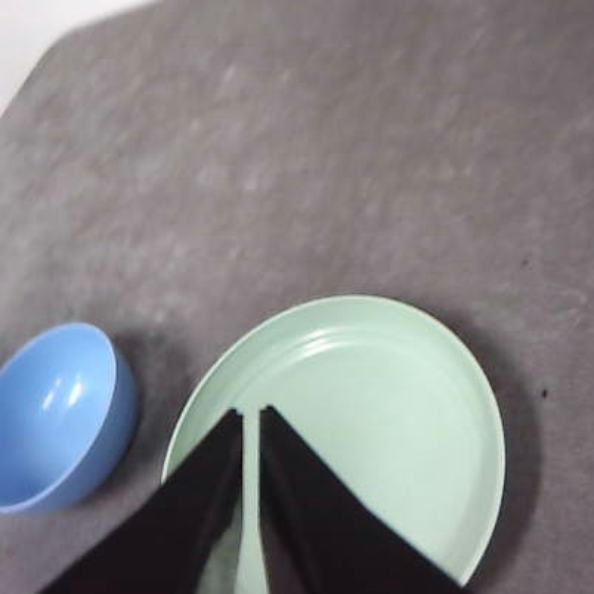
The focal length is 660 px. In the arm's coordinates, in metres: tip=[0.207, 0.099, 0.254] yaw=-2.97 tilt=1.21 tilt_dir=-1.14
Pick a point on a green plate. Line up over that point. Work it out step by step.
Green plate: pixel (383, 405)
Spot straight below the gripper: below the picture
Error right in the picture ~ -0.056 m
Error up in the picture ~ 0.143 m
Picture right, in the arm's axes = (cos(yaw), sin(yaw)) = (cos(-2.97), sin(-2.97)) = (-0.985, -0.171)
Picture up, in the arm's axes = (-sin(yaw), cos(yaw)) = (0.171, -0.985)
Move = error right * picture right + error up * picture up = -0.056 * (-0.985, -0.171) + 0.143 * (0.171, -0.985) = (0.080, -0.131) m
New position = tip + move = (0.207, 0.099) + (0.080, -0.131) = (0.287, -0.032) m
Length of the move = sqrt(0.080**2 + (-0.131)**2) = 0.153 m
Lined up already (within 0.02 m)? 0.153 >= 0.02, so no
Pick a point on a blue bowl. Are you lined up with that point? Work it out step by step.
Blue bowl: pixel (46, 417)
Spot straight below the gripper: below the picture
Error right in the picture ~ -0.312 m
Error up in the picture ~ 0.205 m
Picture right, in the arm's axes = (cos(yaw), sin(yaw)) = (cos(-2.97), sin(-2.97)) = (-0.985, -0.171)
Picture up, in the arm's axes = (-sin(yaw), cos(yaw)) = (0.171, -0.985)
Move = error right * picture right + error up * picture up = -0.312 * (-0.985, -0.171) + 0.205 * (0.171, -0.985) = (0.342, -0.149) m
New position = tip + move = (0.207, 0.099) + (0.342, -0.149) = (0.549, -0.050) m
Length of the move = sqrt(0.342**2 + (-0.149)**2) = 0.373 m
Lined up (within 0.02 m)? 0.373 >= 0.02, so no
